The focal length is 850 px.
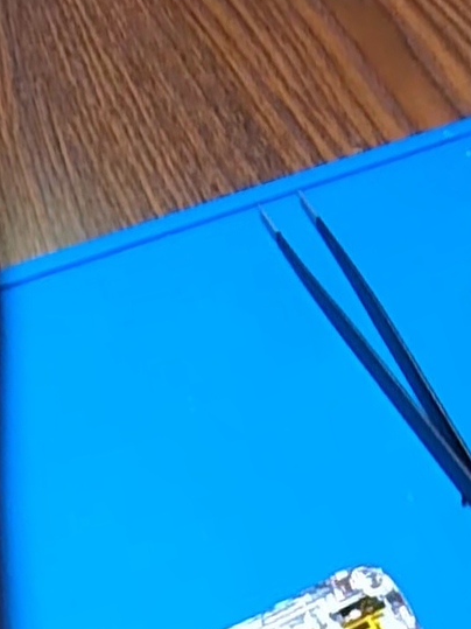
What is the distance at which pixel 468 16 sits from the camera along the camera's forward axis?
28.9 cm

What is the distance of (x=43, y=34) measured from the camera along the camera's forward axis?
0.925ft

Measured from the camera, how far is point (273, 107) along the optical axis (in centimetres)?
26.3

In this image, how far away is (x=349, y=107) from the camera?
26.4 centimetres

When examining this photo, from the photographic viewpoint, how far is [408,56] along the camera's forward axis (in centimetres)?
27.7

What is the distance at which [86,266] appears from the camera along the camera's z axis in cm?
22.7

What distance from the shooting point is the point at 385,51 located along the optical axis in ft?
0.912

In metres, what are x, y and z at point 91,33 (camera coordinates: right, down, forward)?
(-0.049, -0.096, 0.283)

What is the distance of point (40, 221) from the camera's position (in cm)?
23.7

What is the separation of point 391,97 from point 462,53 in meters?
0.037

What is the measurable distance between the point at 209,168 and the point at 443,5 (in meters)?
0.116

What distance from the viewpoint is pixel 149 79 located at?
0.889 feet

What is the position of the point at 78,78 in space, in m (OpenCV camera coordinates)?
(-0.051, -0.077, 0.272)

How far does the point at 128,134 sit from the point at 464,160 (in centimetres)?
10.1

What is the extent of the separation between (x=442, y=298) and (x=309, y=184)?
0.166 feet

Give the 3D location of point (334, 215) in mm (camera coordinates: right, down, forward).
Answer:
(28, -28, 235)
